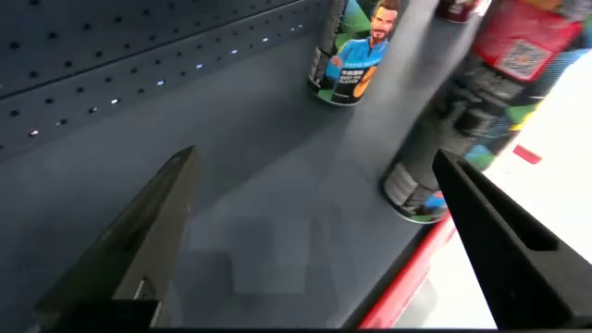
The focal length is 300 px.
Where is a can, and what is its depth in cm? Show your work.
Pixel: (350, 50)
Edges: (322, 36), (382, 58)
Size in the image = √((382 − 322)² + (58 − 36)²) = 64 px
Physical size ≈ 6.2 cm
Distance = focal length × physical size ÷ size in the image = 300 × 6.2 ÷ 64 = 29.1 cm
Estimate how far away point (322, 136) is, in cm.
31.1
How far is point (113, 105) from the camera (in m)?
0.295
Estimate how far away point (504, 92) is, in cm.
16.4
